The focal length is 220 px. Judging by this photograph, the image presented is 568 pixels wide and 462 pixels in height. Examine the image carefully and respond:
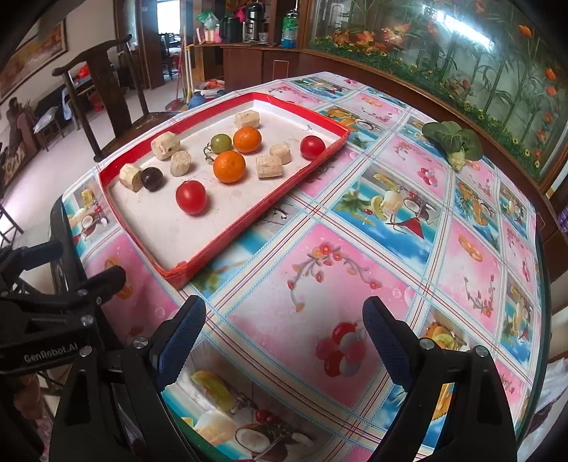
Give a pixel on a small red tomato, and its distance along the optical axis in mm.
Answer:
[312, 146], 247 mm

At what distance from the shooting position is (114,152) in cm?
24.5

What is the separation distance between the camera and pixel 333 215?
220 mm

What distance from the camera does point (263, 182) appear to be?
0.772 feet

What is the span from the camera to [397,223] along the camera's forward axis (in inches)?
8.80

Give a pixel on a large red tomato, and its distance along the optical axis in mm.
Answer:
(191, 197), 184 mm

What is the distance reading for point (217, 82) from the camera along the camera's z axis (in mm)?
1480

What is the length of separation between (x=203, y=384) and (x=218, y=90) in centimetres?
188.1

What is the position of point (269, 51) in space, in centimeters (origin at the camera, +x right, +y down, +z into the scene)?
(-8.1, -119.8, 103.4)

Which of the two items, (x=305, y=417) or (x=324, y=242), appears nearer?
(x=305, y=417)

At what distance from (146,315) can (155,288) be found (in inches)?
0.99

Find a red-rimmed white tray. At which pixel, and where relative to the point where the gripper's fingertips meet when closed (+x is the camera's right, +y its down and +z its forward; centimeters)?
(284, 188), offset (0.1, -8.2, 7.2)

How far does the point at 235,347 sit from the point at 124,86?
4.715m

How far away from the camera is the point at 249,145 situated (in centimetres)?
24.6

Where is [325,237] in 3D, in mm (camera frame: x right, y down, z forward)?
(40, 0, 204)

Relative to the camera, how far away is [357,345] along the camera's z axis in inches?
5.90

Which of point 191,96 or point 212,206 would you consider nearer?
point 212,206

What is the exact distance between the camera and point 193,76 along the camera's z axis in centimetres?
156.5

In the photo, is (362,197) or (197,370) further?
(362,197)

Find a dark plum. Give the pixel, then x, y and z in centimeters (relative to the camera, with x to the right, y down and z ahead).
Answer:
[153,178], at (-14.2, -6.4, 20.4)

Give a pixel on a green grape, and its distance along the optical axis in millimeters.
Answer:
[221, 143], 246 millimeters

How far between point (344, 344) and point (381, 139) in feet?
1.102

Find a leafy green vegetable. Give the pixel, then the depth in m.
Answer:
(453,140), 0.299 m
